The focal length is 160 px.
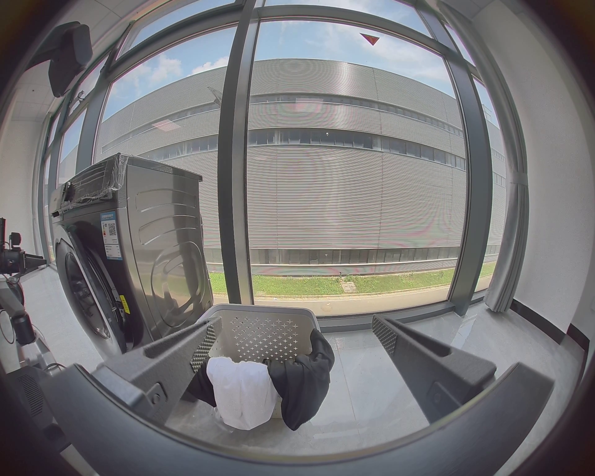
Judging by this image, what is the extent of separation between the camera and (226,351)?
556mm

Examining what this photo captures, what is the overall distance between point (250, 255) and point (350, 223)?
0.545 meters

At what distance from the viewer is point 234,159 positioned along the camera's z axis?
2.021 feet

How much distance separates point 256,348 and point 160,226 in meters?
0.590

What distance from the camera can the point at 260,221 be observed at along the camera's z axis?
791mm

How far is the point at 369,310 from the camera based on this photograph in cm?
92.8

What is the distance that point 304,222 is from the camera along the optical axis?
2.606ft

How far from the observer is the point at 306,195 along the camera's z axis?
76.6 cm

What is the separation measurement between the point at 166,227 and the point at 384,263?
102.9 cm

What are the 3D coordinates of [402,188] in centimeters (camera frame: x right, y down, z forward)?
(57.5, -27.1, 76.5)

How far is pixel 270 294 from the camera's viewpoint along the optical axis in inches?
35.38

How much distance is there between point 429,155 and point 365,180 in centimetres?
49.0

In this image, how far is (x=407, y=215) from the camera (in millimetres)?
796

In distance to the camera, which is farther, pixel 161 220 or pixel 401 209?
pixel 401 209

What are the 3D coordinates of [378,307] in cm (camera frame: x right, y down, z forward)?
(52.5, 45.0, 92.5)

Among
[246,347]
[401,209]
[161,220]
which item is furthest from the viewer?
[401,209]

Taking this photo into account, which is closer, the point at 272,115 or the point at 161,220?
the point at 161,220

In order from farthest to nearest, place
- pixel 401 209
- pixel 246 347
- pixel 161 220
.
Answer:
1. pixel 401 209
2. pixel 246 347
3. pixel 161 220

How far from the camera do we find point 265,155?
722 millimetres

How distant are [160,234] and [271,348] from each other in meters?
0.591

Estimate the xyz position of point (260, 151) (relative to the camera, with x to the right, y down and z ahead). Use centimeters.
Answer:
(-17.8, -42.2, 71.8)

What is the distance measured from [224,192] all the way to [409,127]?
1.048 m
